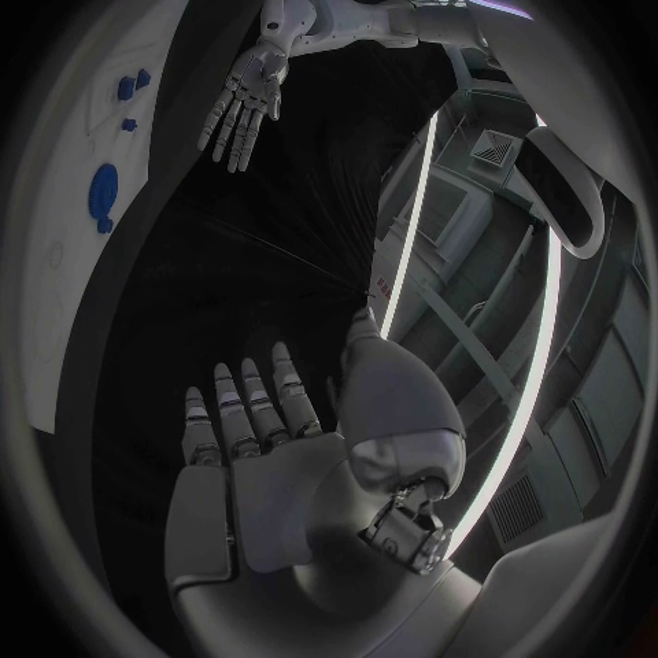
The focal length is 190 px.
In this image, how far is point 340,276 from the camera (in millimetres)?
1188

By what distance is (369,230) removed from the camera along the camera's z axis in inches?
50.71

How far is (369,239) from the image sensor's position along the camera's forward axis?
1300 millimetres

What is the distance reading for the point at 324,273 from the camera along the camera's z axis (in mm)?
1104

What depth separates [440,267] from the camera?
79.62 inches

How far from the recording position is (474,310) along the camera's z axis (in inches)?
69.20

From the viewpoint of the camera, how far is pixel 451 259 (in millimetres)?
1906
